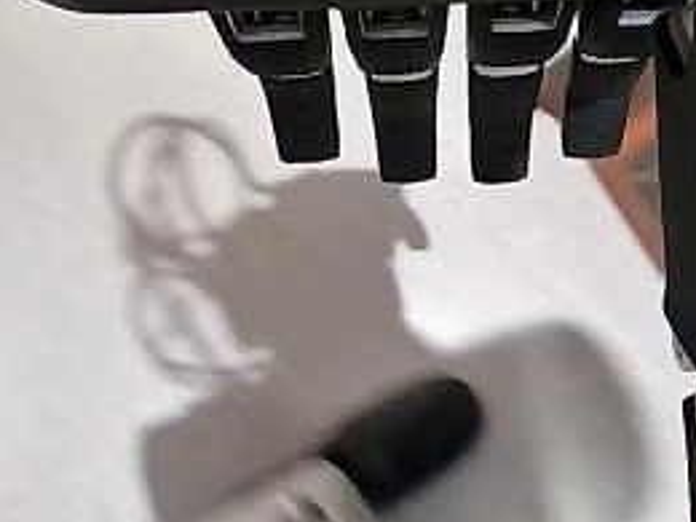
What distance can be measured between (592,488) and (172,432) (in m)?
0.28

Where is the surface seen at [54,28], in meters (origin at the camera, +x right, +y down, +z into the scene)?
(-0.202, -0.163, 0.629)

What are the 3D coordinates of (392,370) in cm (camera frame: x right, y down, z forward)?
(3.1, 7.4, 58.9)

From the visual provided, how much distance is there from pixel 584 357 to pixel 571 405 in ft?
0.11

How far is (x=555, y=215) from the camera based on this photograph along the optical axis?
59.7 centimetres

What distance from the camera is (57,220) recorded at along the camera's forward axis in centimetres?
61.0

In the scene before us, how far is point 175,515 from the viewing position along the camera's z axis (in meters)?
0.58

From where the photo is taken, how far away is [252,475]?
1.919 ft

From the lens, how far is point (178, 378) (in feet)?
1.95

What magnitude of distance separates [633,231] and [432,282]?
0.478ft

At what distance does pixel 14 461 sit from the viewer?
0.59 m

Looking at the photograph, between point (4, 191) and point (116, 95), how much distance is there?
3.85 inches

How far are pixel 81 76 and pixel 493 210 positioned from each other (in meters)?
0.30

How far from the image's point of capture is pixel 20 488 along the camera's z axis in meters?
0.59

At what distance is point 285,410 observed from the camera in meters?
0.59

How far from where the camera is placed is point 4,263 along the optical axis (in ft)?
1.99

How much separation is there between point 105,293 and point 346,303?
0.523 feet

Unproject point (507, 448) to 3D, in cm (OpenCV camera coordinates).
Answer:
(10.7, 12.6, 57.8)
